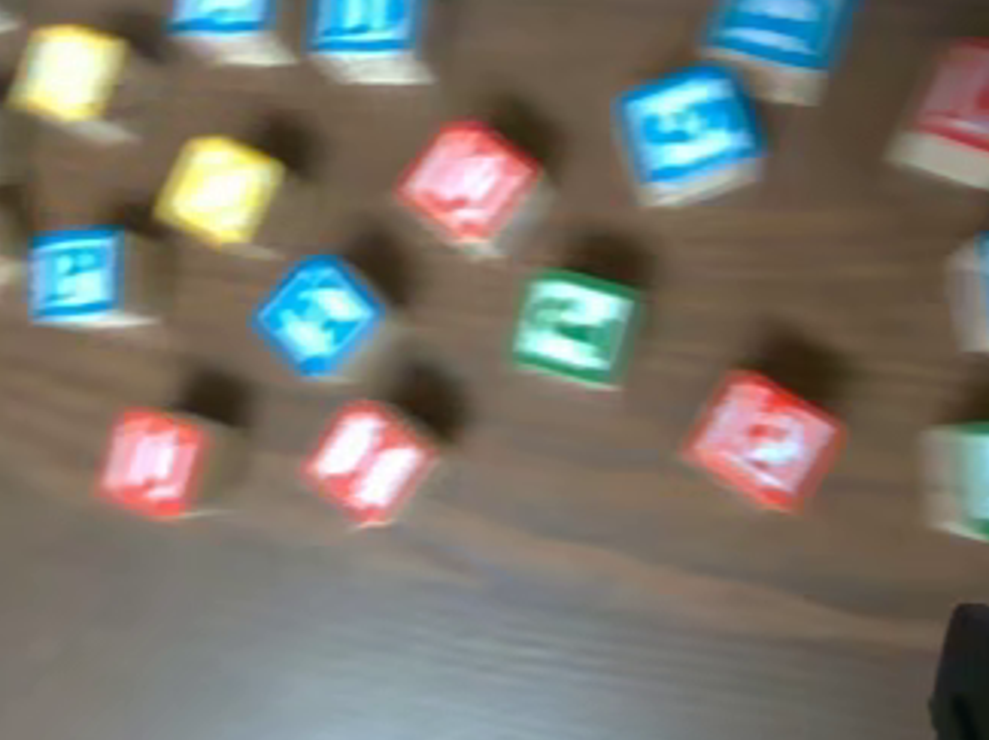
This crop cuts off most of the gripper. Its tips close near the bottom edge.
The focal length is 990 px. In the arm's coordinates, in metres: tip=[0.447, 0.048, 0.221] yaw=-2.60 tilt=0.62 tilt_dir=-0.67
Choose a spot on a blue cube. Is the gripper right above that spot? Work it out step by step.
Blue cube: pixel (690, 134)
Going straight down, the gripper lands at: (583, 572)
Offset right in the picture: about 0.036 m
Offset up in the picture: about 0.129 m
Picture right, in the arm's axes = (cos(yaw), sin(yaw)) = (cos(-2.60), sin(-2.60)) = (-0.857, -0.516)
Picture up, in the arm's axes = (-sin(yaw), cos(yaw)) = (0.516, -0.857)
Move = offset right * picture right + offset up * picture up = 0.036 * (-0.857, -0.516) + 0.129 * (0.516, -0.857) = (0.036, -0.129) m
New position = tip + move = (0.447, 0.048) + (0.036, -0.129) = (0.483, -0.081) m
Distance to move = sqrt(0.036^2 + (-0.129)^2) = 0.134 m
Lined up (within 0.02 m)? 0.134 >= 0.02, so no
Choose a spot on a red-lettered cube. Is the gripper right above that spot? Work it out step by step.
Red-lettered cube: pixel (762, 441)
Going straight down, the gripper lands at: (583, 572)
Offset right in the picture: about 0.053 m
Offset up in the picture: about 0.039 m
Picture right, in the arm's axes = (cos(yaw), sin(yaw)) = (cos(-2.60), sin(-2.60)) = (-0.857, -0.516)
Picture up, in the arm's axes = (-sin(yaw), cos(yaw)) = (0.516, -0.857)
Move = offset right * picture right + offset up * picture up = 0.053 * (-0.857, -0.516) + 0.039 * (0.516, -0.857) = (-0.025, -0.061) m
New position = tip + move = (0.447, 0.048) + (-0.025, -0.061) = (0.422, -0.013) m
Distance to move = sqrt((-0.025)^2 + (-0.061)^2) = 0.066 m
Lined up (within 0.02 m)? 0.066 >= 0.02, so no
